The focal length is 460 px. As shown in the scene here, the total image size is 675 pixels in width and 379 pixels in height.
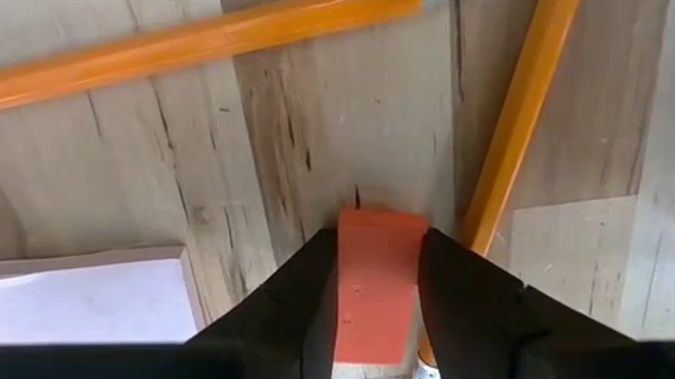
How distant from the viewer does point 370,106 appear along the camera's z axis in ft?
0.297

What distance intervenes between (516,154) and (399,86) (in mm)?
27

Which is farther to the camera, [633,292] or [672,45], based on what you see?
[633,292]

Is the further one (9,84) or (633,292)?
(633,292)

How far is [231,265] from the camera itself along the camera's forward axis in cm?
10.6

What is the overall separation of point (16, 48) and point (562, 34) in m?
0.101

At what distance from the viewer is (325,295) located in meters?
0.079

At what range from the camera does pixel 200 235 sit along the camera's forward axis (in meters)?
0.103

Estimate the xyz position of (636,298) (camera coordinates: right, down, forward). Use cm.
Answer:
(7.6, 2.8, 11.5)

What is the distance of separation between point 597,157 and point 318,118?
0.061 meters

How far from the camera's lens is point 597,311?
0.116 metres

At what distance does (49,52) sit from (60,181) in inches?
1.07

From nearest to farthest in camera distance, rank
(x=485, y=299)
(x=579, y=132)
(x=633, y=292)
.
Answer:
1. (x=485, y=299)
2. (x=579, y=132)
3. (x=633, y=292)

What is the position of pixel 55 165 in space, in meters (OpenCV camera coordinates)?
(-0.059, -0.005, 0.094)

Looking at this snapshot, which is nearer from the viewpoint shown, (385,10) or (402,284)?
(385,10)

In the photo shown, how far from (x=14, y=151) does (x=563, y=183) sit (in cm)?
11.6

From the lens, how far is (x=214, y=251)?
0.343 feet

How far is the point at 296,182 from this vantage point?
0.097m

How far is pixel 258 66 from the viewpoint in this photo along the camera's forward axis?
0.086 meters

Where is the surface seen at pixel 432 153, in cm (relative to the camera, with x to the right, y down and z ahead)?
(2.0, -0.8, 9.5)

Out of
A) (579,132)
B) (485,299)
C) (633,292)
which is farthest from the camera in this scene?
(633,292)

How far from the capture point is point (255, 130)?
0.092 metres

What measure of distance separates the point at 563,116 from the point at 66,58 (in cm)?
9.8
